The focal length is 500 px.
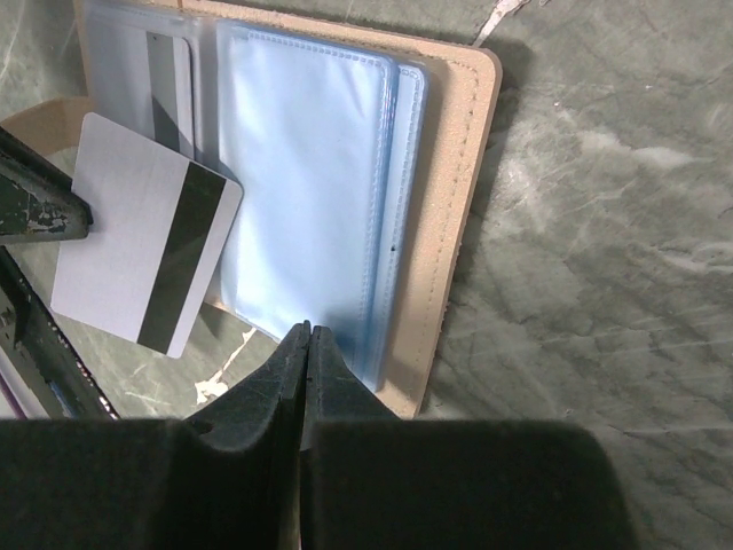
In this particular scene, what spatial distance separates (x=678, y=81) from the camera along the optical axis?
89 mm

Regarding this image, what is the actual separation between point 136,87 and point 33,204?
2.01 inches

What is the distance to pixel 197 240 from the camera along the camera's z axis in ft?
0.543

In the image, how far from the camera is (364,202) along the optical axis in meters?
0.124

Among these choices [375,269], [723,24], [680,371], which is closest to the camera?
[723,24]

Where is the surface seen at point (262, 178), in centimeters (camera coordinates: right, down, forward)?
(-3.1, -2.8, 14.4)

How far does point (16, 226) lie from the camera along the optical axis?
0.155m

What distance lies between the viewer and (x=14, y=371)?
1.385 feet

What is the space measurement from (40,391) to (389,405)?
356 millimetres

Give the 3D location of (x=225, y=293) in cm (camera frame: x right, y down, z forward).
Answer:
(-5.2, 0.7, 17.8)

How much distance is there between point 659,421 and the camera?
0.112m

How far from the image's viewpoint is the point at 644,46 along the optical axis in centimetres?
9.0

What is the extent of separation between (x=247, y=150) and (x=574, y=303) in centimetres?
9.6

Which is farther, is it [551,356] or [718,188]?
[551,356]

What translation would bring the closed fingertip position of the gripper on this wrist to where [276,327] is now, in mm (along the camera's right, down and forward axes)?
(-14, 0, 18)

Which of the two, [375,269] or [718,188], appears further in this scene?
[375,269]

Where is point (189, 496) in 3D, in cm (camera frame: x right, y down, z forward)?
(-1.3, 1.6, 3.5)

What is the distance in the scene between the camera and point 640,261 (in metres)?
0.103

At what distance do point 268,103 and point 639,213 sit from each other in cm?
9.2

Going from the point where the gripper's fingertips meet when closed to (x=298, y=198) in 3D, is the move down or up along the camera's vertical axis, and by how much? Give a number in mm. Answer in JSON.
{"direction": "up", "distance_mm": 39}

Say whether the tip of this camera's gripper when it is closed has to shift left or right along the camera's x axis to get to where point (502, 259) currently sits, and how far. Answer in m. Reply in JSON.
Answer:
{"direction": "right", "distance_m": 0.049}

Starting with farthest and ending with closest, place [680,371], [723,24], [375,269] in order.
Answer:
[375,269]
[680,371]
[723,24]

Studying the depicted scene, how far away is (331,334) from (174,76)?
0.300 feet

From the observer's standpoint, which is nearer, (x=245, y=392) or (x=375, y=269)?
(x=245, y=392)

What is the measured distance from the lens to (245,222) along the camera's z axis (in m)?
0.157

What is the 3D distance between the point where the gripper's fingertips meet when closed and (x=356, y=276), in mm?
26

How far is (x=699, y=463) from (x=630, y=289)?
0.041 metres
